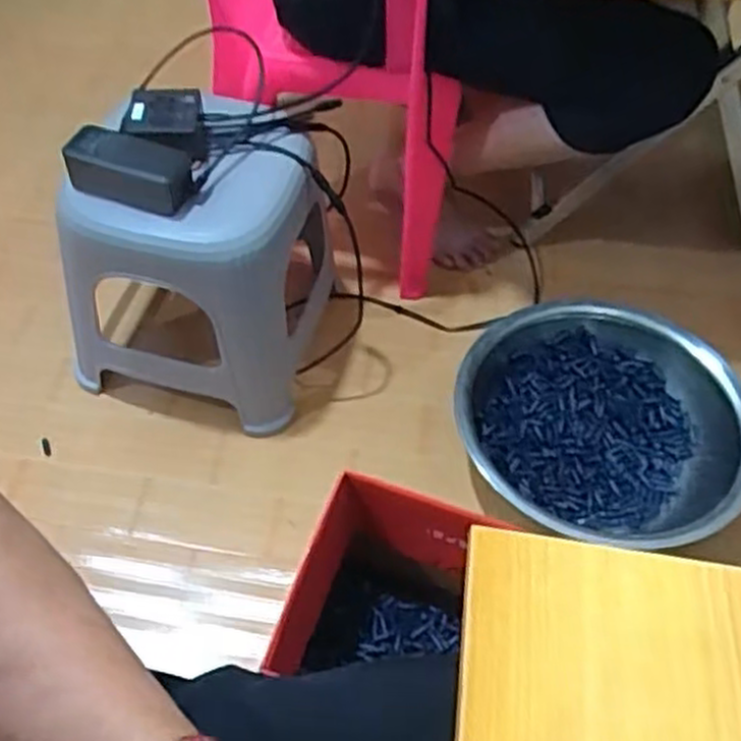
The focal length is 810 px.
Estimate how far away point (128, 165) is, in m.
0.819
